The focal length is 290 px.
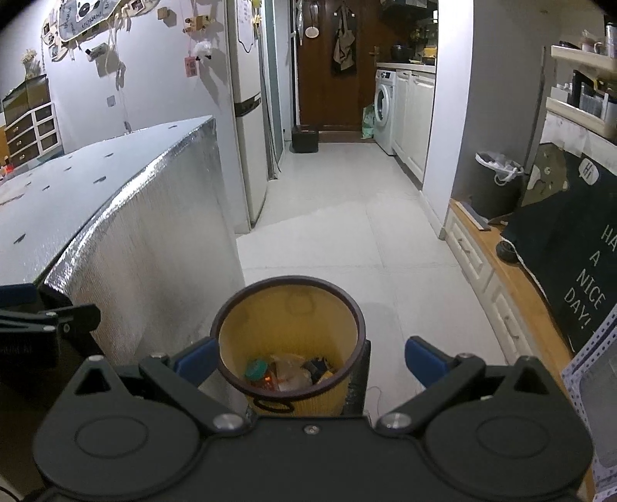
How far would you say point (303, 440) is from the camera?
5.0 cm

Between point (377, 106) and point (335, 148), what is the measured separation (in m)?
0.632

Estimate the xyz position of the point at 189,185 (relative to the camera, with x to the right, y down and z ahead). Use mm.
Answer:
(-259, -170, 533)

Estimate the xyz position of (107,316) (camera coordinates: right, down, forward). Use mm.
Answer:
(-255, 59, 280)

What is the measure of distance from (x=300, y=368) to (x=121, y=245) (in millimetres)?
408

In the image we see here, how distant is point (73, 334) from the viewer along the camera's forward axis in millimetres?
138

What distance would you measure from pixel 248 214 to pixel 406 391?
116.7cm

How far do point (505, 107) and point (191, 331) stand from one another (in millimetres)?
1476

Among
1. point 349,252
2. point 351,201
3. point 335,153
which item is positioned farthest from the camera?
point 335,153

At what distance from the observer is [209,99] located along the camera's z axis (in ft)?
3.556

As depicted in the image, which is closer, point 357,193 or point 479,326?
point 479,326

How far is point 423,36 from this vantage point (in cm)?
202.9

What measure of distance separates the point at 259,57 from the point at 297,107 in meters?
1.583

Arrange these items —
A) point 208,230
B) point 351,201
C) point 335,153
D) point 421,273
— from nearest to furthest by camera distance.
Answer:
point 208,230
point 421,273
point 351,201
point 335,153

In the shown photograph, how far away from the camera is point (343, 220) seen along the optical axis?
165.0 cm

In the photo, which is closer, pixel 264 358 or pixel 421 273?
pixel 264 358

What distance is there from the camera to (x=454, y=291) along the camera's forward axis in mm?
1193

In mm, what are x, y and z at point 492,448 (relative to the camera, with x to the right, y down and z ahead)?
(35, 36, 41)

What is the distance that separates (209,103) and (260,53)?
62.7cm

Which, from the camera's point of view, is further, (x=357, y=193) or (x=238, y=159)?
(x=357, y=193)

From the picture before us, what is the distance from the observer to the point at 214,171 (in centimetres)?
67.6

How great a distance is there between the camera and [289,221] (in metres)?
1.649

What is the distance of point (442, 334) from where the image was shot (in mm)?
1026
